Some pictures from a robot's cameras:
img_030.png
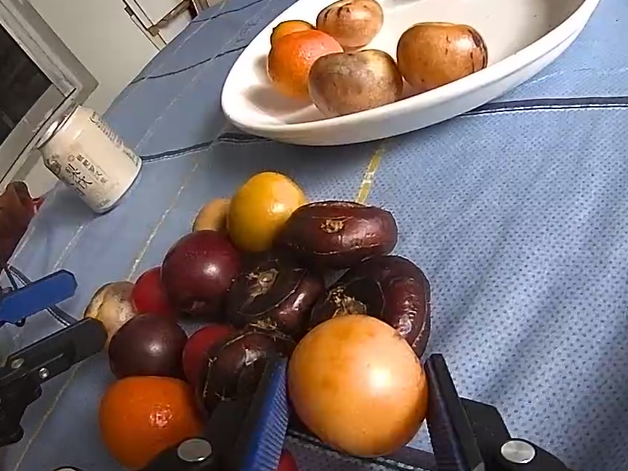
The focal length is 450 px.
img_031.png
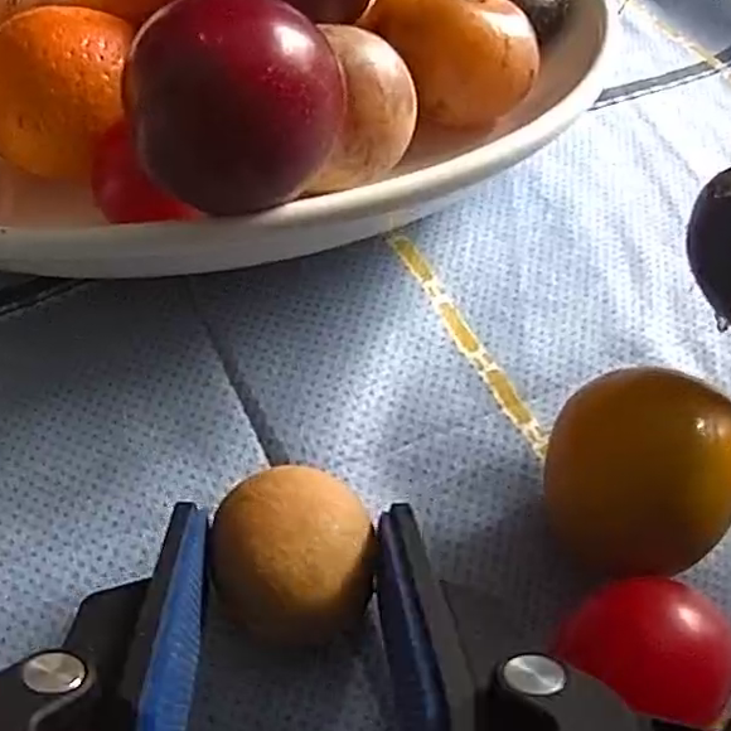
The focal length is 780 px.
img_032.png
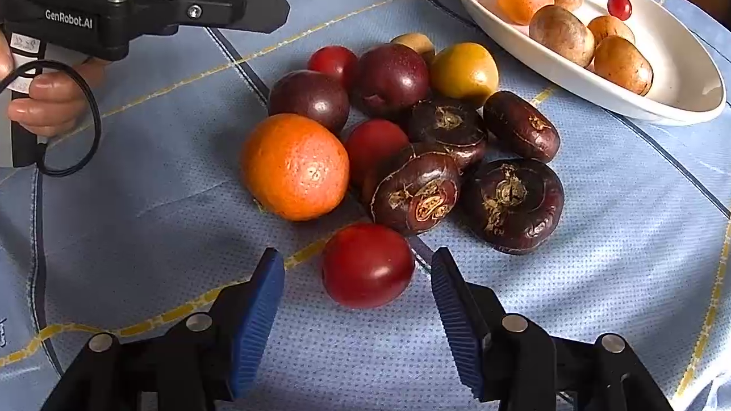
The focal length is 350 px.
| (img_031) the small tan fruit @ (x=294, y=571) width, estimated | 2.4 cm |
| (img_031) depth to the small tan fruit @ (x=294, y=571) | 10.9 cm |
